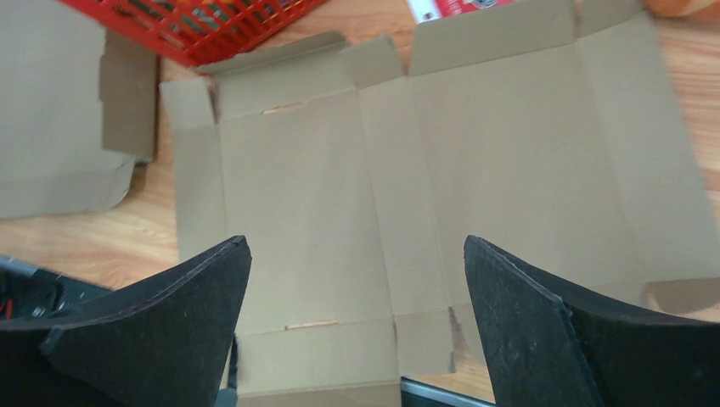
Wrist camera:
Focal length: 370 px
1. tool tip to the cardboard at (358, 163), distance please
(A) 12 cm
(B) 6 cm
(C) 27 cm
(C) 27 cm
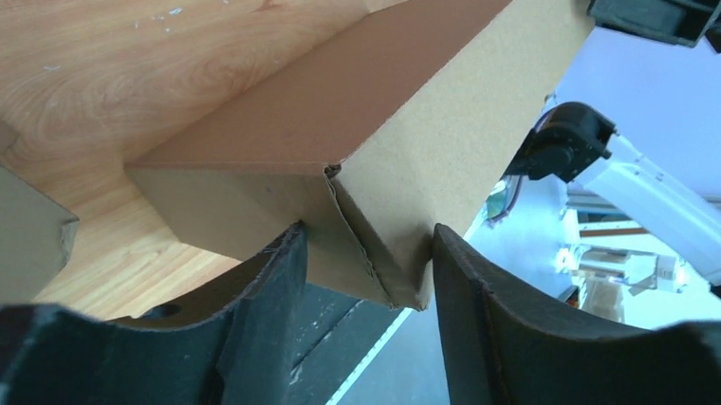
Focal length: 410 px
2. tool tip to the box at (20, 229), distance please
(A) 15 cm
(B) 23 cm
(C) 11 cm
(A) 15 cm
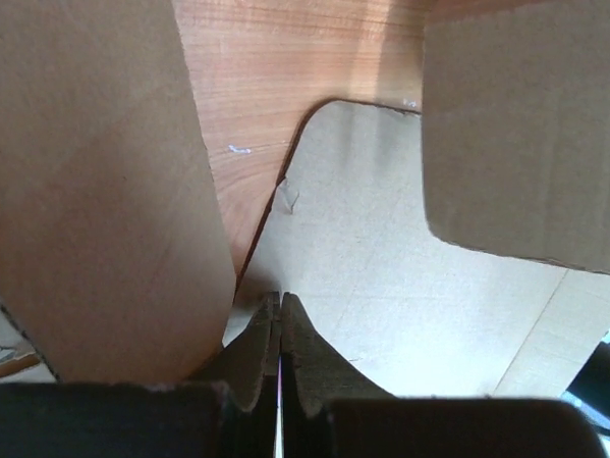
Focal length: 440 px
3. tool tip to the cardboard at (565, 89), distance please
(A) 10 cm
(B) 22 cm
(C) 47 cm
(A) 10 cm
